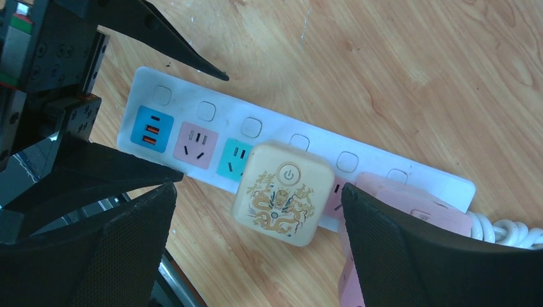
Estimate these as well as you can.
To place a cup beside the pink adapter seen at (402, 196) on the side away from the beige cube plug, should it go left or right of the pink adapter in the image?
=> right
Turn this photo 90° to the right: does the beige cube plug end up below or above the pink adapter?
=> above
